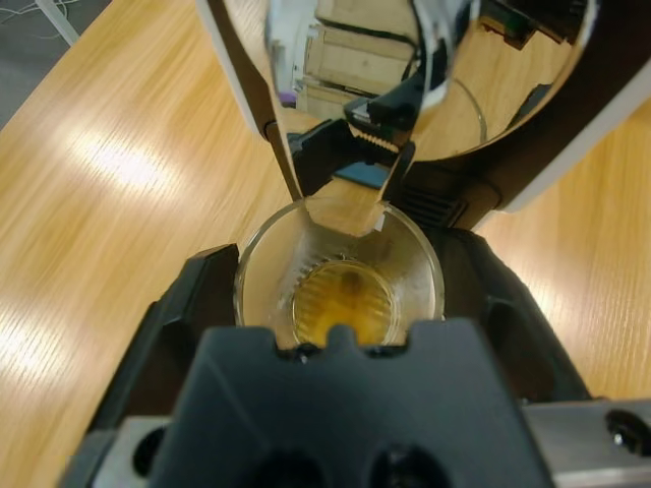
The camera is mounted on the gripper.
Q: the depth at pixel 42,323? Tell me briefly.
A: The camera is separated from pixel 42,323 by 8.4 in.
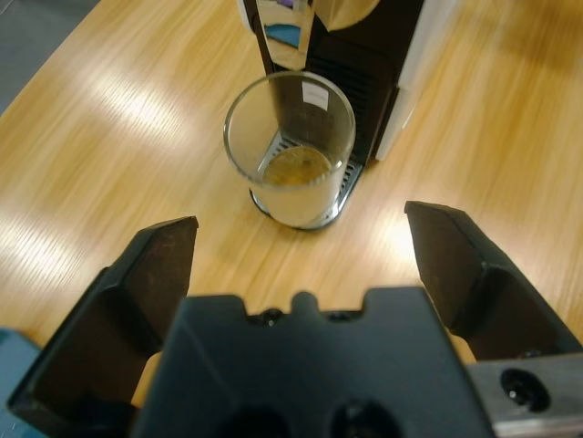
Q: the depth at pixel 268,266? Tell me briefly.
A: The camera is separated from pixel 268,266 by 9.3 in.
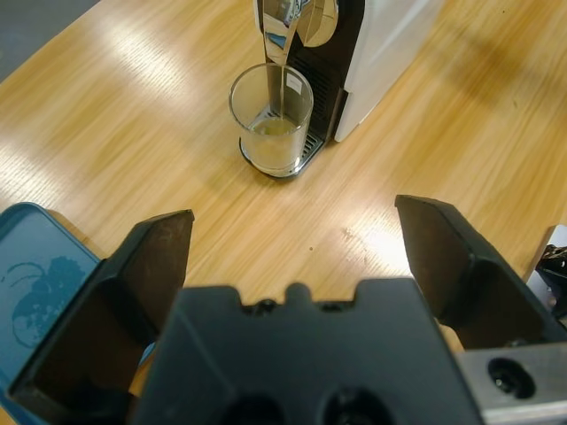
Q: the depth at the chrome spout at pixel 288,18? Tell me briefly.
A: The camera is separated from the chrome spout at pixel 288,18 by 6.6 in.
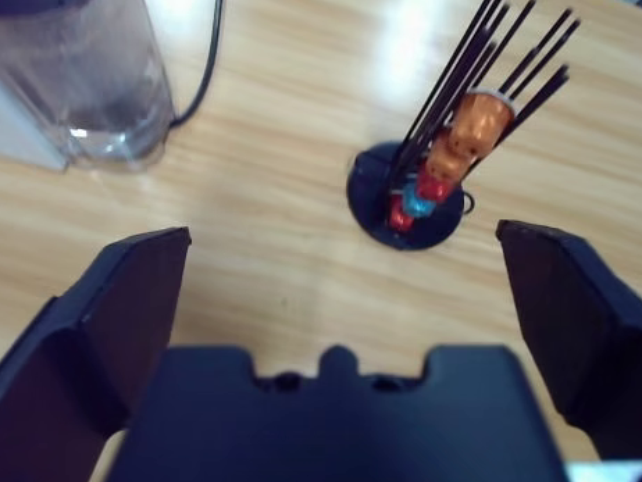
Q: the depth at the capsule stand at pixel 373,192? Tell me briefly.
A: The camera is separated from the capsule stand at pixel 373,192 by 14.7 in.
